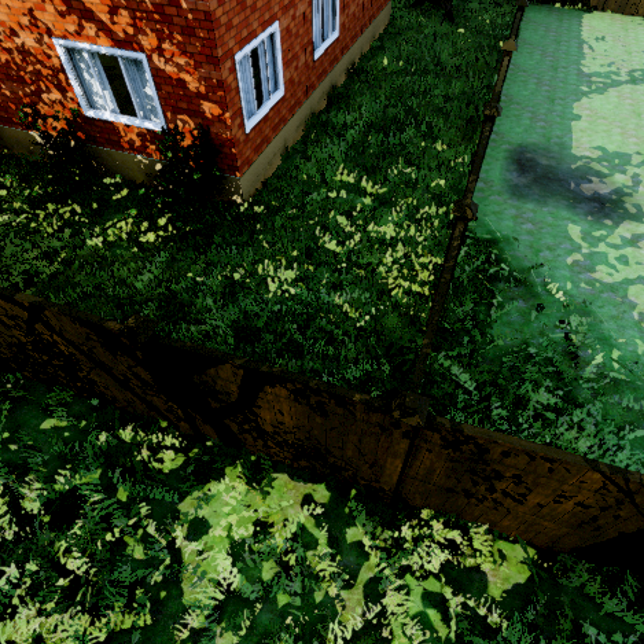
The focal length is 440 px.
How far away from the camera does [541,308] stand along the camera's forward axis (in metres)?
8.21

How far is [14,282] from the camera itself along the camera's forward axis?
870 cm

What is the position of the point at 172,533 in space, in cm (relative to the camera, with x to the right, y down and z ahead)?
(-197, 281, 568)

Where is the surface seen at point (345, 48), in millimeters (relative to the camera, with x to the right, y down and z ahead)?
(770, -8246, 14240)

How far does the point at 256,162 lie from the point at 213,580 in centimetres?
851

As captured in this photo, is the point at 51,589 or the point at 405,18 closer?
the point at 51,589

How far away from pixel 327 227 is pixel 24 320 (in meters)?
6.11

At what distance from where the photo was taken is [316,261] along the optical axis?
918cm

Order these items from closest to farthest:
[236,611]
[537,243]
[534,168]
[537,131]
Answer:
[236,611] → [537,243] → [534,168] → [537,131]

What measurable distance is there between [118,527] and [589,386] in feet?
24.2

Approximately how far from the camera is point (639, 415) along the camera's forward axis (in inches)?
266

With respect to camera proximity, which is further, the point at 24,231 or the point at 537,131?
the point at 537,131

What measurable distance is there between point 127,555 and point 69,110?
30.6 ft

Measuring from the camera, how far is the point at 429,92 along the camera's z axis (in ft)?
45.0

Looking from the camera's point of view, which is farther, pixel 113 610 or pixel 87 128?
pixel 87 128

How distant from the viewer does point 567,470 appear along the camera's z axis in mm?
3952

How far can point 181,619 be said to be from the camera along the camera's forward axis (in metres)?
5.09

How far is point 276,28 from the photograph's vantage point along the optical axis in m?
9.86

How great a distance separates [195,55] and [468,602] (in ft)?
31.5

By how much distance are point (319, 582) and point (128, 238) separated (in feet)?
25.9

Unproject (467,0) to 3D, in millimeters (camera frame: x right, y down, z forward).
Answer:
(6463, -13960, 20393)

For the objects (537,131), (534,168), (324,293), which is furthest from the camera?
(537,131)

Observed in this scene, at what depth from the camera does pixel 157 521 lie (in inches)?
231
